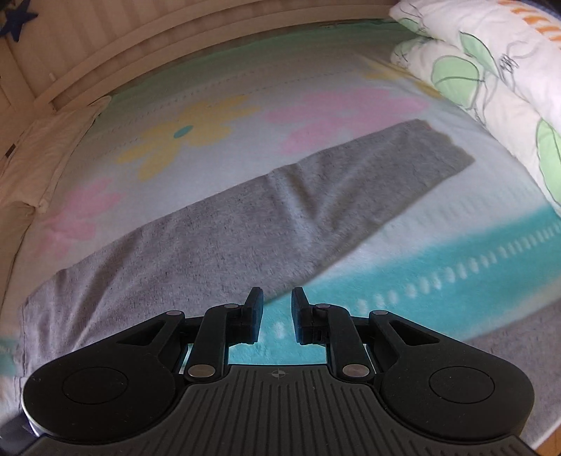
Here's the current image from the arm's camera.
The distance from the camera to point x=329, y=101 is 424 mm.
The range from the camera to point x=126, y=229 is 340 mm.
The z-distance from the camera to point x=360, y=127 is 359 mm.
The difference in camera distance, point x=89, y=185 minus point x=459, y=163, is 184 mm.
